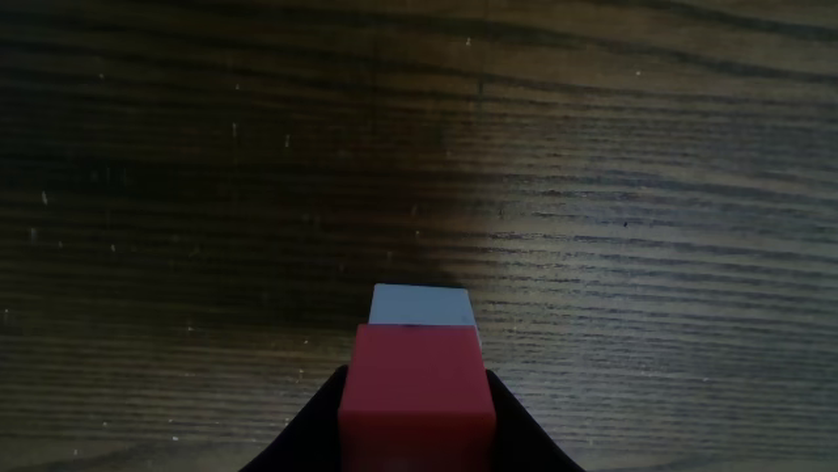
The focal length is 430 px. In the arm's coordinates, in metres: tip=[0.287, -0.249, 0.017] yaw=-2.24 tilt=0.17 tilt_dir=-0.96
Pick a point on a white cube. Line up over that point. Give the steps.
White cube: pixel (422, 306)
Where the gripper would land: (409, 332)
Error right in the image ~ 0.003 m
Error up in the image ~ 0.016 m
Image right, in the arm's axes = (cos(yaw), sin(yaw)) = (cos(-2.24), sin(-2.24)) = (-0.620, -0.784)
Image up, in the arm's axes = (-sin(yaw), cos(yaw)) = (0.784, -0.620)
Move = error right * image right + error up * image up = 0.003 * (-0.620, -0.784) + 0.016 * (0.784, -0.620) = (0.011, -0.012) m
New position = tip + move = (0.287, -0.249) + (0.011, -0.012) = (0.298, -0.261) m
Length of the move = sqrt(0.011**2 + (-0.012)**2) = 0.016 m
Lined up to begin with (within 0.02 m)? 0.016 < 0.02, so yes
